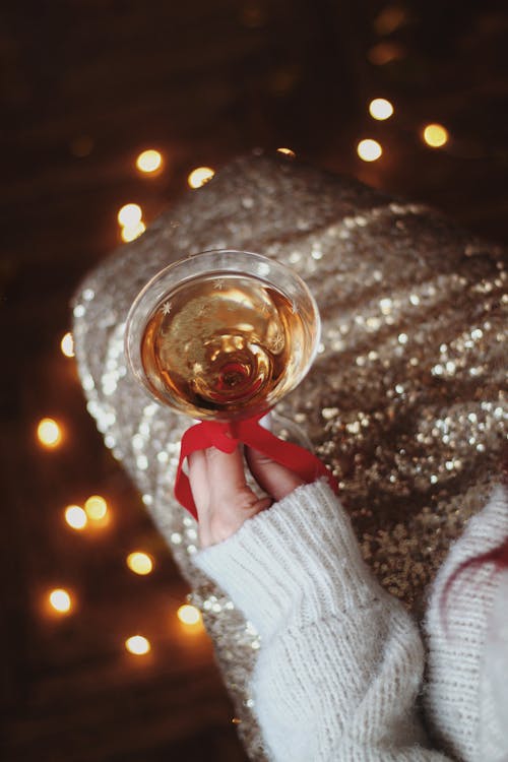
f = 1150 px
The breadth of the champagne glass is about 9.6 centimetres.
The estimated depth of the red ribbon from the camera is 61.2 centimetres.
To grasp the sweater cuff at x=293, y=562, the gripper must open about 8.2 centimetres.
